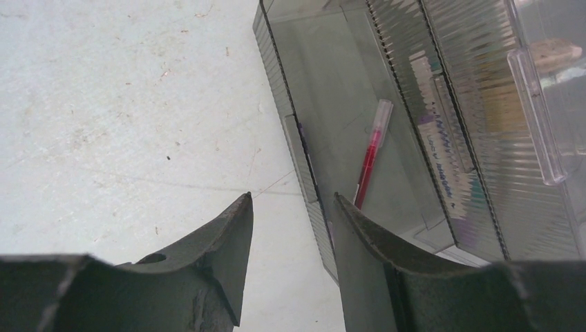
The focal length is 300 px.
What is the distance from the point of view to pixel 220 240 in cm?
8.8

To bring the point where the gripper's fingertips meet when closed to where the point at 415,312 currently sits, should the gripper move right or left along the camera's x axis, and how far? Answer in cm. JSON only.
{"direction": "right", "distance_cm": 2.4}

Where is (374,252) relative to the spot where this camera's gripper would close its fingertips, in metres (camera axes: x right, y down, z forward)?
(0.022, 0.006, -0.071)

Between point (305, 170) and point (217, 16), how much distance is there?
0.494ft

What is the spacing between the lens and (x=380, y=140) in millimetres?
282

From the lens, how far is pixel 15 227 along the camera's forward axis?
22.6cm

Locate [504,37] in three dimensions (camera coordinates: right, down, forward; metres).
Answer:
(0.100, -0.062, 0.142)

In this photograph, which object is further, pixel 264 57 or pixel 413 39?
pixel 264 57

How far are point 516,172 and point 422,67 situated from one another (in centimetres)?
8.8

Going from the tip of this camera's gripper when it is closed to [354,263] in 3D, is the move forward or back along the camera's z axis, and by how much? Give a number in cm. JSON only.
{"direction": "back", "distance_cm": 5.5}

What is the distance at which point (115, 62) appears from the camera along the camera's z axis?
0.235 m

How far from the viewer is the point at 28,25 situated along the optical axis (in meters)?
0.219

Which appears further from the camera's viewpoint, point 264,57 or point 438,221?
point 438,221

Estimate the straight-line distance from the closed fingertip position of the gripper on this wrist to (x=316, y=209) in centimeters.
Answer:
9.9

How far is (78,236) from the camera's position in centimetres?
23.7

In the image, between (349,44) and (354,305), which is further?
(349,44)

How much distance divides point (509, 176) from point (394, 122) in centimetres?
13.3

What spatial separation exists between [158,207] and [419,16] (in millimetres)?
241

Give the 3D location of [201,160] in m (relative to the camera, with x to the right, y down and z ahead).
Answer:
(-0.081, -0.005, 0.257)

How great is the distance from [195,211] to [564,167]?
9.87 inches

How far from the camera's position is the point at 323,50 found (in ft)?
0.903

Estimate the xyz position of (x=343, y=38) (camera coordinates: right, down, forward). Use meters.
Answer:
(0.045, -0.120, 0.278)

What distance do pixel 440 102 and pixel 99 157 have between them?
0.261m

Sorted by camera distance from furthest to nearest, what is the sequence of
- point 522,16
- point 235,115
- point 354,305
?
point 235,115
point 522,16
point 354,305

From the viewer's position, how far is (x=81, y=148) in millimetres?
233

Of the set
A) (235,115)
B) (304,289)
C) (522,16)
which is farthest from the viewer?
(304,289)

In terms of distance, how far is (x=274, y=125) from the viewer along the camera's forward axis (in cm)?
27.2
